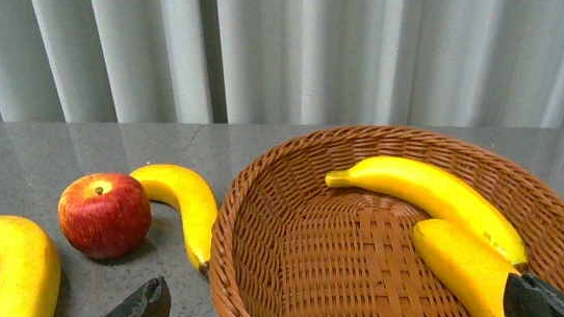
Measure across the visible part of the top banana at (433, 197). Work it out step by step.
Real size ≈ 16.0 cm
Endpoints: (355, 164), (520, 235)
Size in pixels = √((520 - 355)² + (235 - 164)²) = 180 px
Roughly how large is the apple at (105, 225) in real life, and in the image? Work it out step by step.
Real size ≈ 7.2 cm
Endpoints: (105, 173), (105, 258)
Size in pixels = 258 - 173 = 85 px
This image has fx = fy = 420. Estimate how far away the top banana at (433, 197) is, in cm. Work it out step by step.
Distance = focal length × real size / size in pixels = 420 × 16.0 / 180 = 37.3 cm
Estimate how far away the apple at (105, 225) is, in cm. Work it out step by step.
Distance = focal length × real size / size in pixels = 420 × 7.2 / 85 = 35.6 cm
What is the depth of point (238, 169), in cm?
50.7
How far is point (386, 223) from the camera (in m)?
0.384
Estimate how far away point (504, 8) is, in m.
0.571
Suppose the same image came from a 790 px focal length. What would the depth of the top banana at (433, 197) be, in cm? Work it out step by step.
Distance = focal length × real size / size in pixels = 790 × 16.0 / 180 = 70.2 cm
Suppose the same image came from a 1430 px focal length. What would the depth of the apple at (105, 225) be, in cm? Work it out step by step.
Distance = focal length × real size / size in pixels = 1430 × 7.2 / 85 = 121.1 cm
